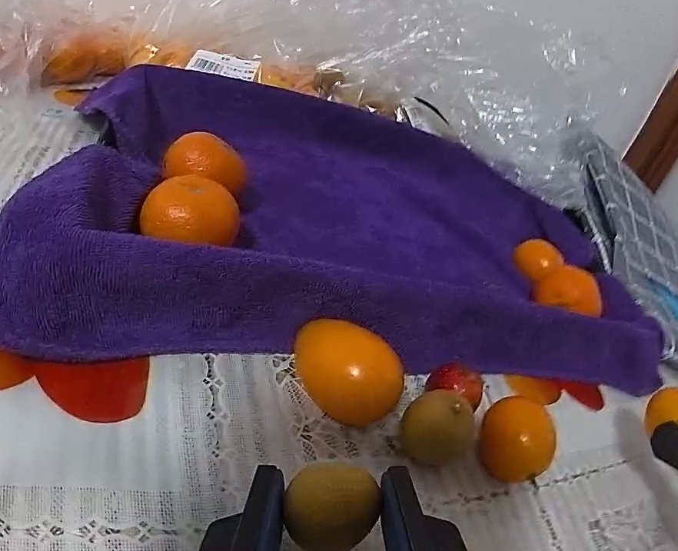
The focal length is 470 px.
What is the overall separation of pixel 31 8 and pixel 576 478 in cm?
44.7

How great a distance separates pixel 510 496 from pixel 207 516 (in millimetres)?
118

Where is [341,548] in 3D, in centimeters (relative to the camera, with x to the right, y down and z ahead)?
(0.1, 6.7, 10.3)

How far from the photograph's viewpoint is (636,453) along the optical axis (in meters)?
0.216

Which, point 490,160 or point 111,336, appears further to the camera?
point 490,160

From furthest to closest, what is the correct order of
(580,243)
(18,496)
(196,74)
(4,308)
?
(580,243), (196,74), (4,308), (18,496)

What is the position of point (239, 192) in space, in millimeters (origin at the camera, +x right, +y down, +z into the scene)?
(-47, -40, 221)

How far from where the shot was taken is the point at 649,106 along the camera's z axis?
2.040ft

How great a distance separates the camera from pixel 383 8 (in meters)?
0.411

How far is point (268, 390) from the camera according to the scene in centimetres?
16.2

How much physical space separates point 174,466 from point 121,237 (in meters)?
0.072

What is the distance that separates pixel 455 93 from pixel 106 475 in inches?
15.82

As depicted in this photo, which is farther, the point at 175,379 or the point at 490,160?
the point at 490,160

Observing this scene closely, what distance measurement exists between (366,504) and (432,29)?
0.426 metres

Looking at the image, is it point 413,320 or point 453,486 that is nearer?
point 453,486

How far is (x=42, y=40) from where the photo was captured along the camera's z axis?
0.264 meters

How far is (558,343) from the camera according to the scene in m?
0.222

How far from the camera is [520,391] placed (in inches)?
8.54

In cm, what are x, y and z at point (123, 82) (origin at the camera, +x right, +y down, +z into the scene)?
(-12.4, -11.9, 24.4)

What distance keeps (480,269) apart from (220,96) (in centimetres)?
20.5

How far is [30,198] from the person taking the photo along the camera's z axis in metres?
0.139

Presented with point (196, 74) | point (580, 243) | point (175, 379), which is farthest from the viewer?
point (580, 243)

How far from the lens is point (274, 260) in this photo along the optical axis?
0.514ft
